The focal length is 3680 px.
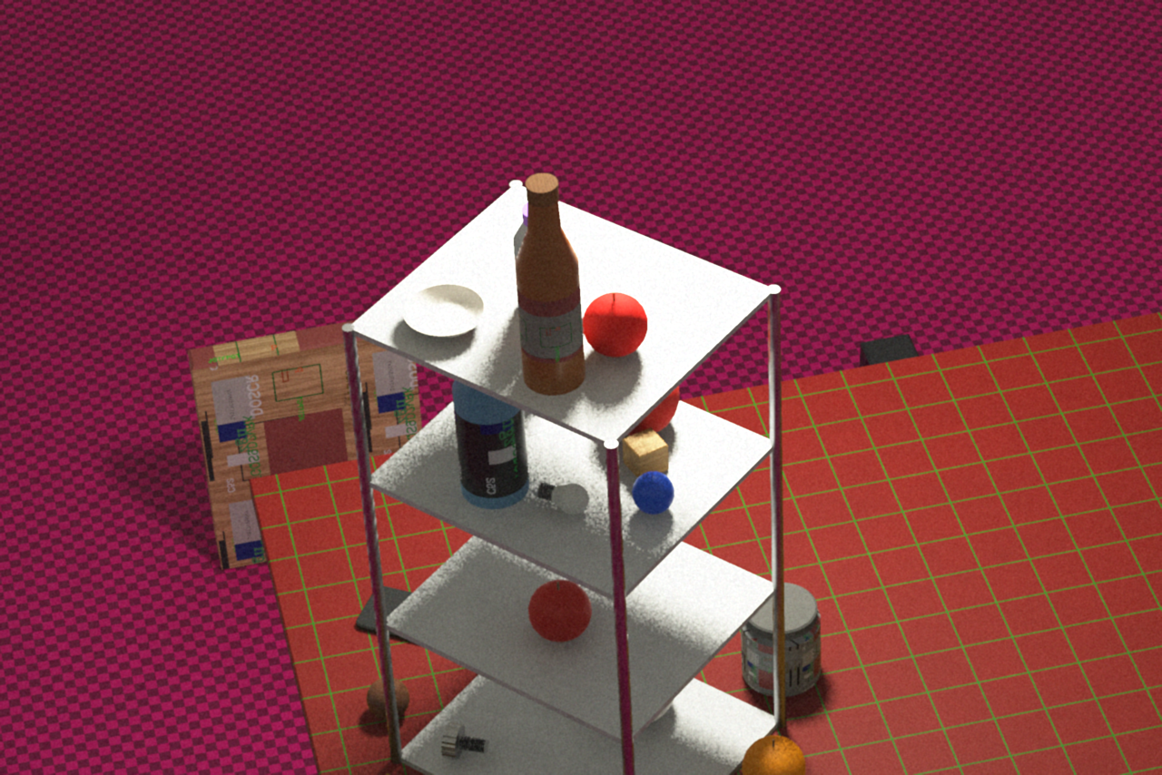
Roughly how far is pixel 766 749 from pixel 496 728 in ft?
1.023

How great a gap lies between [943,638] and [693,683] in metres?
0.287

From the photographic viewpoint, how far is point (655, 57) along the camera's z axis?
646.0cm

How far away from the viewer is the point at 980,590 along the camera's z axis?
13.593 feet

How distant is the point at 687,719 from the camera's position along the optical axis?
4.000m

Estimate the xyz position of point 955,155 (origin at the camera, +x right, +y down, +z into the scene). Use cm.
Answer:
(63.1, -39.1, 620.3)

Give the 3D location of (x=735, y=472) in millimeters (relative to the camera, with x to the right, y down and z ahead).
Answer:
(156, 85, 3703)

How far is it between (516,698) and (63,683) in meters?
1.469

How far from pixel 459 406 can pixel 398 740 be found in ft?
1.674

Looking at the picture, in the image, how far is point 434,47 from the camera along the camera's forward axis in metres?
6.514

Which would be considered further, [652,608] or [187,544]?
[187,544]

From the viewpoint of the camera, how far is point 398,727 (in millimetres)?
3949

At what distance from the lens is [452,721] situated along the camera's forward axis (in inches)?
158.04

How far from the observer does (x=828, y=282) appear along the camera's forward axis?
5.959 metres

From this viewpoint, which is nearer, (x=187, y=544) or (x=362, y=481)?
(x=362, y=481)

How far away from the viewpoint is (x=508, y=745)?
3.982 meters
